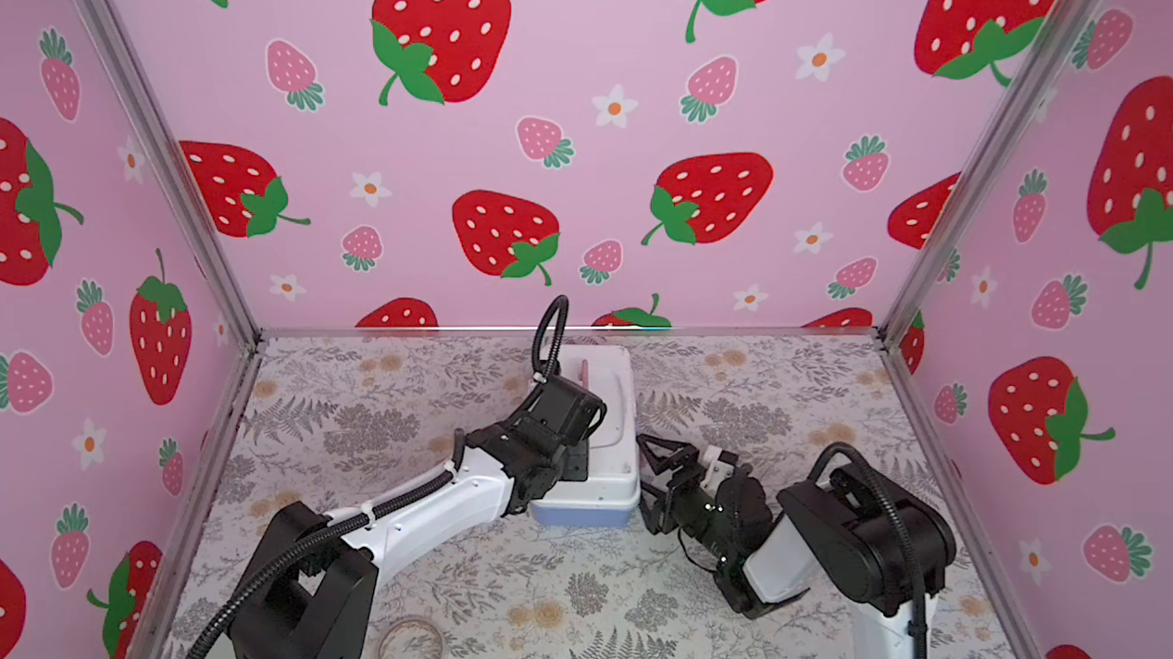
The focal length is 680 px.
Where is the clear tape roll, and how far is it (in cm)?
(408, 649), 88.2 cm
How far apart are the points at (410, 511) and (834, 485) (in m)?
0.418
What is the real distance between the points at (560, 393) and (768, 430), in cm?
54.0
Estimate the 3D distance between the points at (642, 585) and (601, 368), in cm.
31.6
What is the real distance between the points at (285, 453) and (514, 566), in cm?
41.6
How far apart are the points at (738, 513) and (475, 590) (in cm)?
37.4
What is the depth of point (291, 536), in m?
0.492
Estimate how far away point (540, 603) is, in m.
0.919
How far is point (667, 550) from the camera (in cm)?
96.9
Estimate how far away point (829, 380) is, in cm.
117.7
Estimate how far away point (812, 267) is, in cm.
117.3
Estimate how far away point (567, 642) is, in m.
0.884
